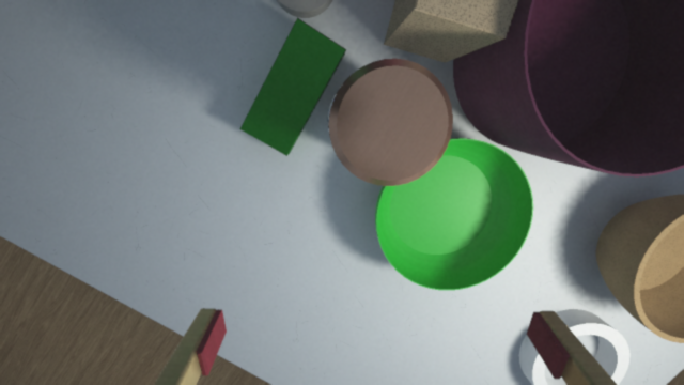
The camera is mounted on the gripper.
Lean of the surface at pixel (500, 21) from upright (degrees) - 90 degrees
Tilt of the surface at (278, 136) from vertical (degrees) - 90 degrees
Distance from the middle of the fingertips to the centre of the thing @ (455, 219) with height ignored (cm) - 9.2 cm
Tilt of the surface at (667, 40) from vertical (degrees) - 2 degrees
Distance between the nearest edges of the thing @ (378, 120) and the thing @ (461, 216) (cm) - 0.8 cm
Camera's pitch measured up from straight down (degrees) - 14 degrees
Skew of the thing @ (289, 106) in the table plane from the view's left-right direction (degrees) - 59 degrees
